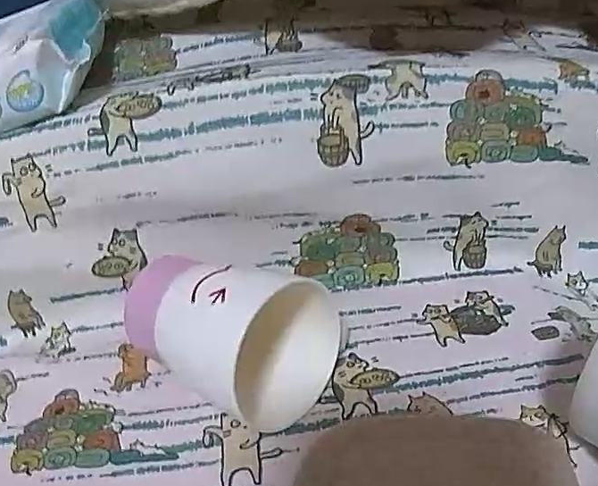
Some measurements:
hey which is further back, point (39, 482) or point (150, 143) -> point (150, 143)
Determine whether point (106, 255) is positioned at a distance of less than 560 millimeters from the camera. Return a boolean. -> true
distance from camera to point (316, 129)? Measure in millimeters. -> 329 millimeters
What's the range from the camera to point (176, 215)? Measure in millimeters. -> 348 millimeters
